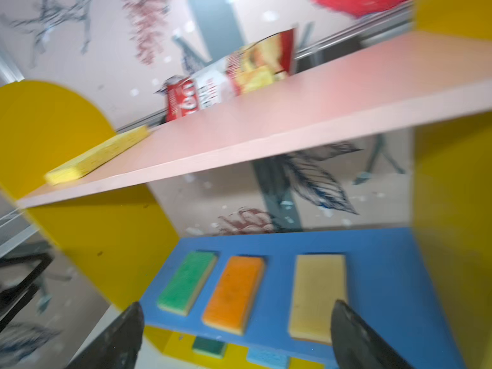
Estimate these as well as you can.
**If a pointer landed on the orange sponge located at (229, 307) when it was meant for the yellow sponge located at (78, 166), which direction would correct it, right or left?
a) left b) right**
a) left

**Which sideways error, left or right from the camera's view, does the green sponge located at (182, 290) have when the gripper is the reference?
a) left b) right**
a) left

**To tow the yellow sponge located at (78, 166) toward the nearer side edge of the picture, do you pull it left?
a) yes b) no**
a) yes

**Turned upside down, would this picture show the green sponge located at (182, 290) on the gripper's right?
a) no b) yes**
b) yes

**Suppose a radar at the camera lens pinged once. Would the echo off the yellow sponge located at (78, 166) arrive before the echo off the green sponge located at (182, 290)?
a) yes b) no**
a) yes

